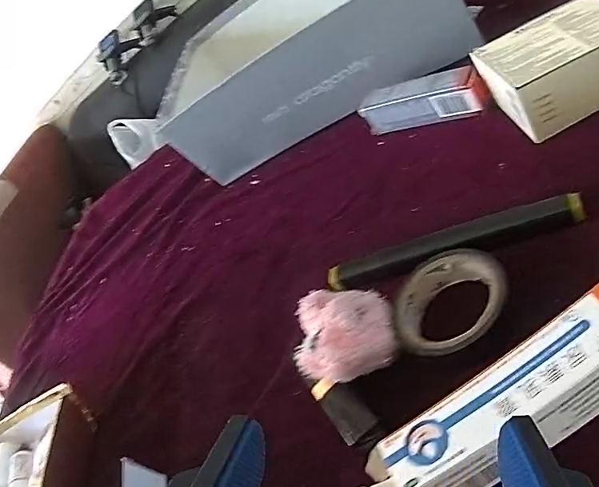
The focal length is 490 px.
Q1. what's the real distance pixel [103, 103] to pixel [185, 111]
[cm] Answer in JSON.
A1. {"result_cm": 140.8}

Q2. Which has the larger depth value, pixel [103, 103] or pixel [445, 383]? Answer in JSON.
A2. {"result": "pixel [103, 103]"}

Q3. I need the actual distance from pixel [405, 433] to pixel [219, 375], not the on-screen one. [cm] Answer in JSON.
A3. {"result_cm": 16.4}

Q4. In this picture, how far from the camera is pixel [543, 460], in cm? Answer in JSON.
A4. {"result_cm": 8.3}

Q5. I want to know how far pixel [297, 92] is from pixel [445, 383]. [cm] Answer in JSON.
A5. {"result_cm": 28.3}

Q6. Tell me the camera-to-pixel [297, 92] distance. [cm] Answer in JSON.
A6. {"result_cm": 40.6}

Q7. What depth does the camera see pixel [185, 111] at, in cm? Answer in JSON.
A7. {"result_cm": 41.9}

